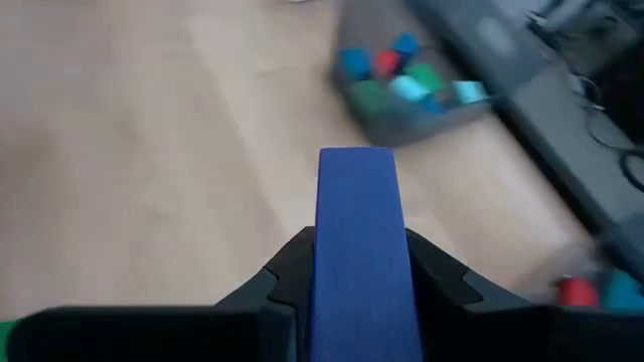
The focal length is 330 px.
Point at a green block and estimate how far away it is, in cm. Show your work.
Pixel: (421, 71)
Edges: (413, 65), (443, 88)
Apparent size = sqrt((443 - 413)^2 + (88 - 65)^2) = 38 px
Physical size: about 4.3 cm
Depth = focal length * physical size / apparent size = 330 * 4.3 / 38 = 37.3 cm
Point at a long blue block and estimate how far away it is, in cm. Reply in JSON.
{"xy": [363, 326], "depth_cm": 6.8}
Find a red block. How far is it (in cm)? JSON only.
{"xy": [387, 59], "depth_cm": 35.1}
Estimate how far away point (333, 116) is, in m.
0.341
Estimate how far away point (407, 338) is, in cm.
6.7
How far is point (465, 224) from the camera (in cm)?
31.9
